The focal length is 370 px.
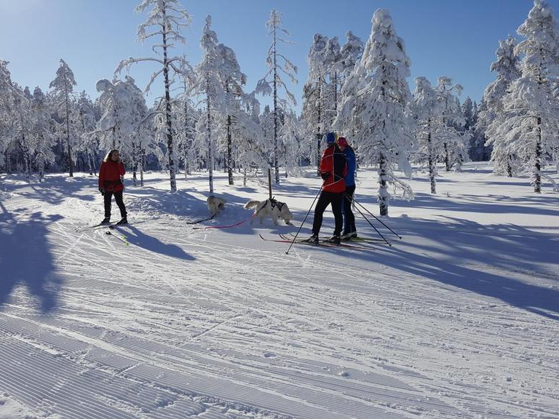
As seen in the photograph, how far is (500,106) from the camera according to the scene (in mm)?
34671

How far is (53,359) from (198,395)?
1411mm

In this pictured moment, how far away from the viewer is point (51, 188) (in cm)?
3069

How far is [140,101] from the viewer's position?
3544 centimetres

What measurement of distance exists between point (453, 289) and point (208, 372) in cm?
358

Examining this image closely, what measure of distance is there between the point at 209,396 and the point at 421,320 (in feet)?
8.16

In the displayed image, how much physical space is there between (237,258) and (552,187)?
2680 centimetres

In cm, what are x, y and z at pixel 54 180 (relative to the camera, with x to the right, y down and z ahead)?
(-2751, -359, 4363)

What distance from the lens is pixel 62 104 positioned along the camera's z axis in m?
41.3

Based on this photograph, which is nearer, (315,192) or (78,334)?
(78,334)

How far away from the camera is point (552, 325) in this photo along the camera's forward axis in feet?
12.8

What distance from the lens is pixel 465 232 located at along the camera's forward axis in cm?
864

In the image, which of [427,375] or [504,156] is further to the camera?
[504,156]

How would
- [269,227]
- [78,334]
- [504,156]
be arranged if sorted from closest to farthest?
[78,334] → [269,227] → [504,156]

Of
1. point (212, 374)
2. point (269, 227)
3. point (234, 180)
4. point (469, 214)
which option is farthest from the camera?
point (234, 180)

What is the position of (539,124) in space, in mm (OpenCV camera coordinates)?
(15140, -4986, 22011)

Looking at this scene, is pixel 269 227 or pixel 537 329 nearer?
pixel 537 329

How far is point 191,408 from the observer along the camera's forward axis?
2.49 m

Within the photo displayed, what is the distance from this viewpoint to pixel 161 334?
357cm

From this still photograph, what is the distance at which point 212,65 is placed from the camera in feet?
76.5

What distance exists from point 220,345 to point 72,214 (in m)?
12.6

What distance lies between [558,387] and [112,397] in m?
3.30

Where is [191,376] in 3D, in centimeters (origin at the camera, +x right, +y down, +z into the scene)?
(-69, 131, 285)
